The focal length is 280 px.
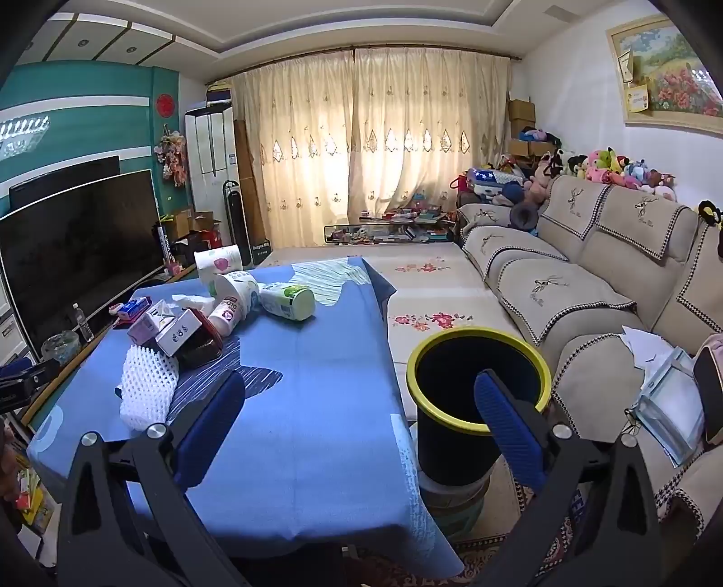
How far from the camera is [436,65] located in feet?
6.770

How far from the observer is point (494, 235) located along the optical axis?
5.493 ft

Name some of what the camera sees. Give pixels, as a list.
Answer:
- yellow-rimmed bin [456, 419]

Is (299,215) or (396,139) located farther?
(299,215)

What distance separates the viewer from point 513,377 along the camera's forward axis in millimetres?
438

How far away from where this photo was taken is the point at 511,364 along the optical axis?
440 mm

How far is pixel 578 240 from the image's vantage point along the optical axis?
1.328 meters

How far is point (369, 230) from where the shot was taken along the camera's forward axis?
2728 millimetres

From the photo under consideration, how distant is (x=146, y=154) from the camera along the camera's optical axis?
1.716 m

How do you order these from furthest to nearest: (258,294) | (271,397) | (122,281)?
(122,281) > (258,294) > (271,397)

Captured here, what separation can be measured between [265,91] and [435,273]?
8.671ft

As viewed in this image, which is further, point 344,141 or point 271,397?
point 344,141

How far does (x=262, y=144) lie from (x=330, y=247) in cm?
143.1

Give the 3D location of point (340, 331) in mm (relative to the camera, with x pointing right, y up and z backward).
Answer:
(-29, -57, -438)

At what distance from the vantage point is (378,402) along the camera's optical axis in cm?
30.3

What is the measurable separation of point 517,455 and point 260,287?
1.593 feet

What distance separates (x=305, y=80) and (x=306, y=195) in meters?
1.339

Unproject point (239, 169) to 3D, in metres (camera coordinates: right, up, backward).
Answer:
(-1.268, 1.338, -2.533)
